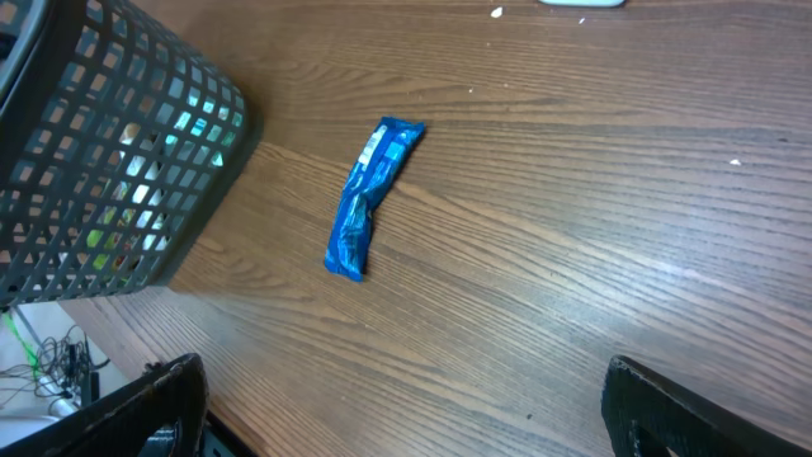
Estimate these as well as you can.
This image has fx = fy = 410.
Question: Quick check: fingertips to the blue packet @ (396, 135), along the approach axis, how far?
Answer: Approximately 37.5 centimeters

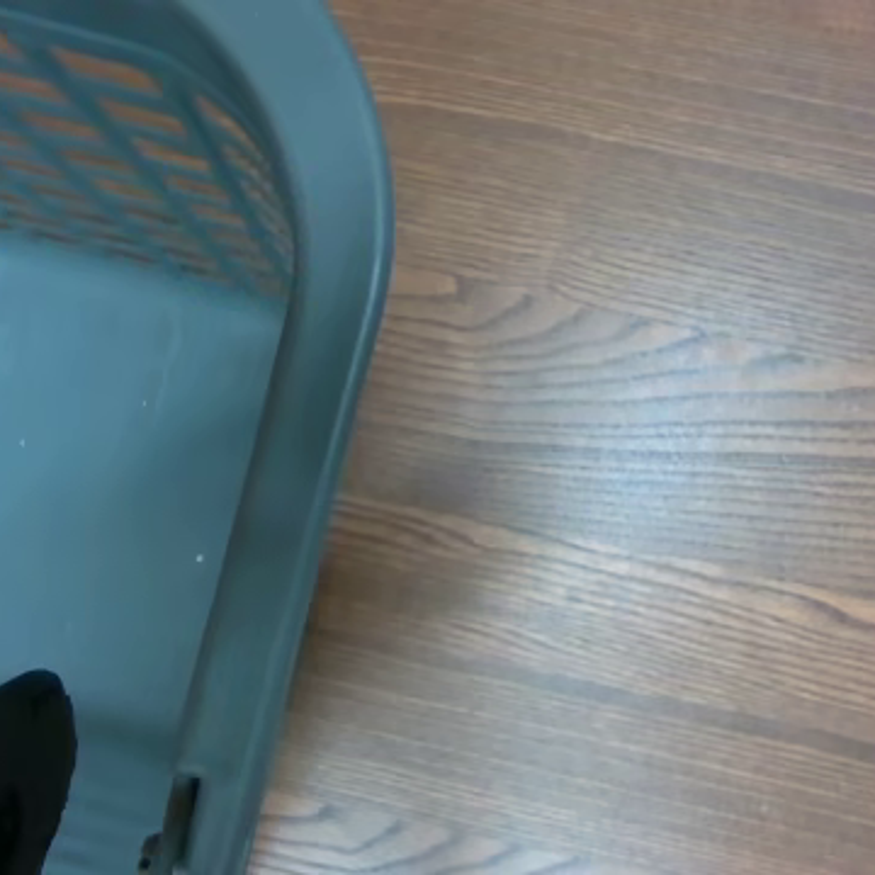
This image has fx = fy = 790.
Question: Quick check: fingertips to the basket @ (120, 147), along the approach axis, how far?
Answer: Approximately 19.5 centimeters

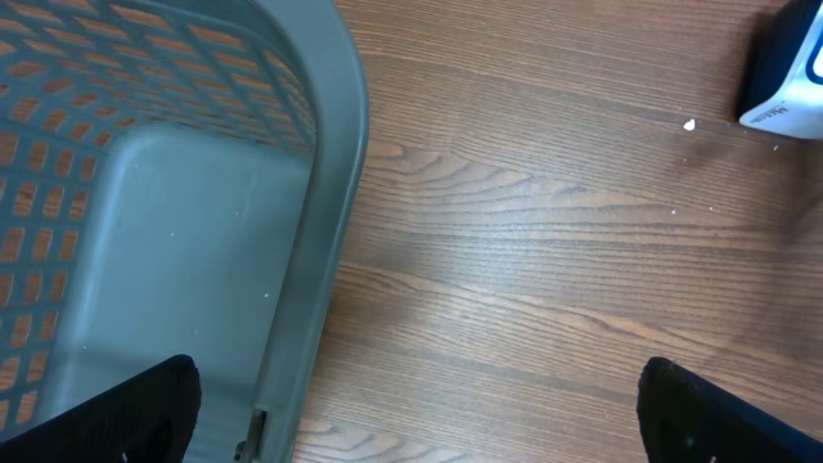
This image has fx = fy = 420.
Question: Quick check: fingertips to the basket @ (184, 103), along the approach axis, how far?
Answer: Approximately 26.7 centimeters

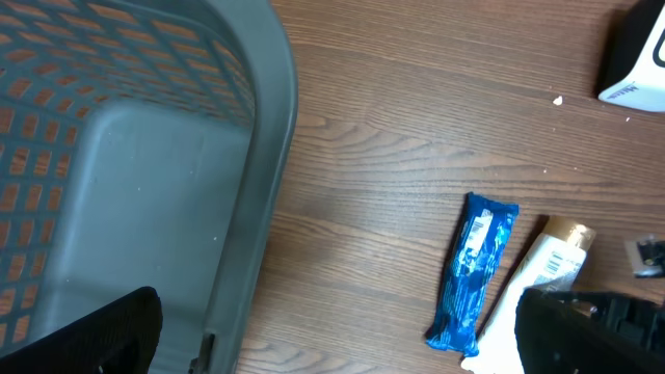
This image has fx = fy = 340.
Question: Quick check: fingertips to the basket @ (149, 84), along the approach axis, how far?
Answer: Approximately 26.7 centimeters

